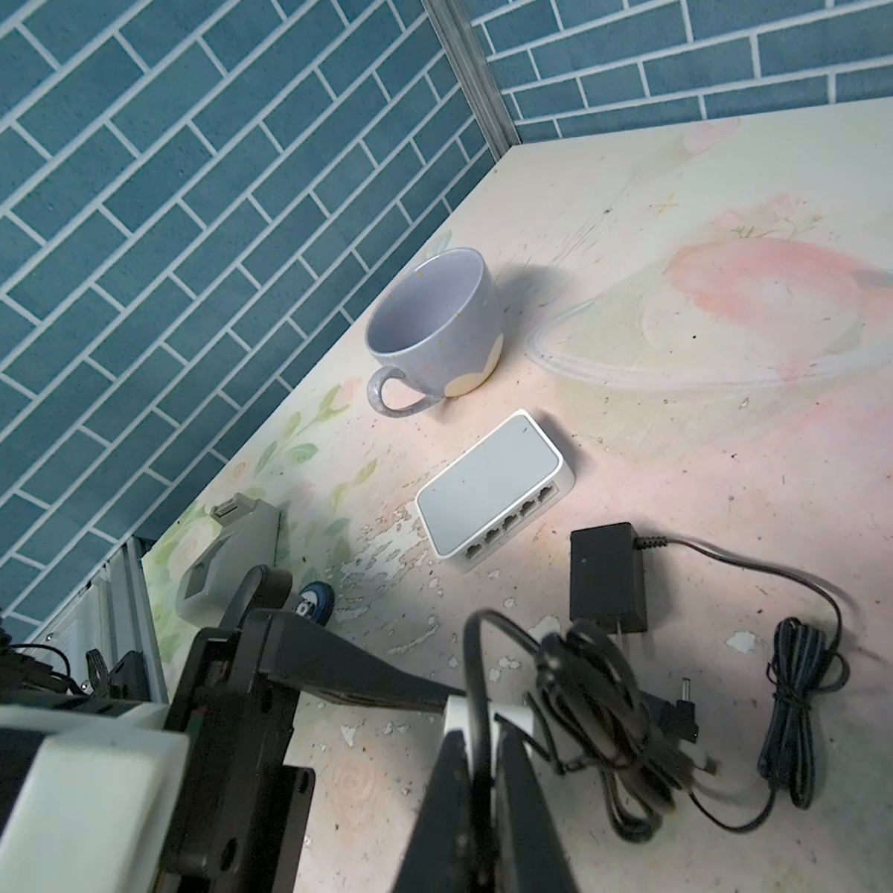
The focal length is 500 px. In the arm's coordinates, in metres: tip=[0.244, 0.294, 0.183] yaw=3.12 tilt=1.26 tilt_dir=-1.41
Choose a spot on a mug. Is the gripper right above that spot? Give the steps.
Mug: pixel (422, 358)
Going straight down, the gripper lands at: (682, 861)
Offset right in the image ≈ -0.099 m
Offset up in the image ≈ 0.297 m
Image right, in the arm's axes = (cos(yaw), sin(yaw)) = (cos(3.12), sin(3.12)) = (-1.000, 0.022)
Image up, in the arm's axes = (-sin(yaw), cos(yaw)) = (-0.022, -1.000)
Move = offset right × image right + offset up × image up = -0.099 × (-1.000, 0.022) + 0.297 × (-0.022, -1.000) = (0.092, -0.299) m
Target = tip + move = (0.244, 0.294) + (0.092, -0.299) = (0.336, -0.005) m
Length of the move = √(0.092² + (-0.299)²) = 0.313 m
Lined up (within 0.02 m)? 0.313 ≥ 0.02, so no
